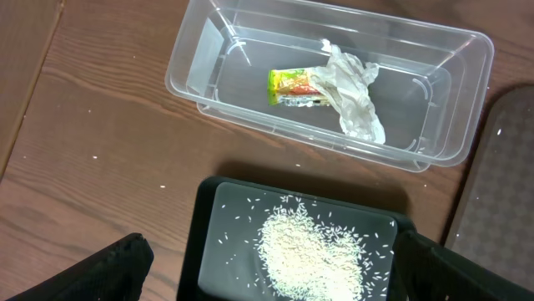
The range from the camera to the white napkin at (342, 79) is 12.6 inches.
You point straight at the white napkin at (342, 79) after moving 3.4 inches to the right and 0.3 inches up.
